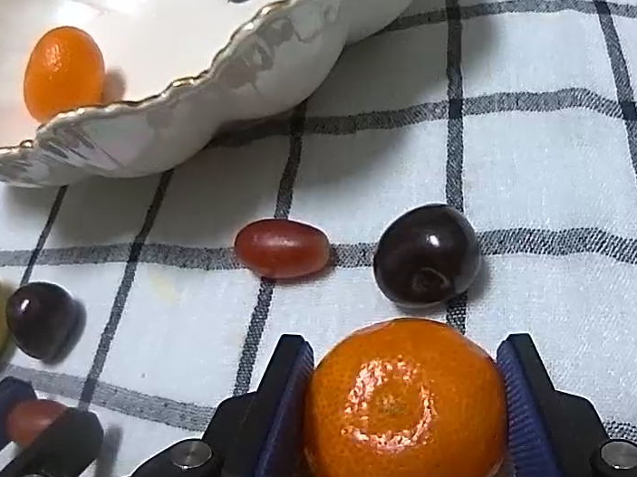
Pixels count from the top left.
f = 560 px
From the camera's viewpoint, the farther of the dark berry seen at (429, 254) and the mandarin seen at (403, 402) is the dark berry.
A grasp on the dark berry seen at (429, 254) requires a jaw opening of about 3cm.
